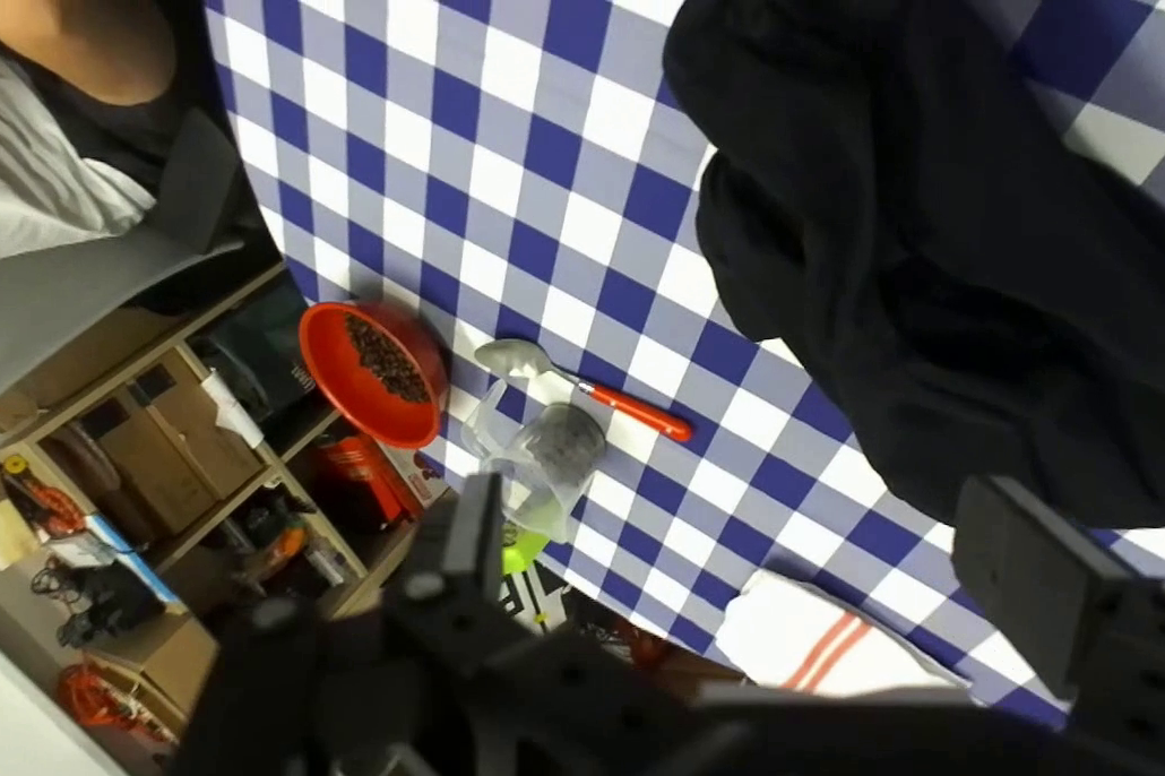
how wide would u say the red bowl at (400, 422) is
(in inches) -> 6.1 in
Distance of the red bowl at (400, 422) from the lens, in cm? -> 81.2 cm
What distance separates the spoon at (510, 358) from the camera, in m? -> 0.690 m
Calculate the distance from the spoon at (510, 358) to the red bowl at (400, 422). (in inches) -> 7.0 in
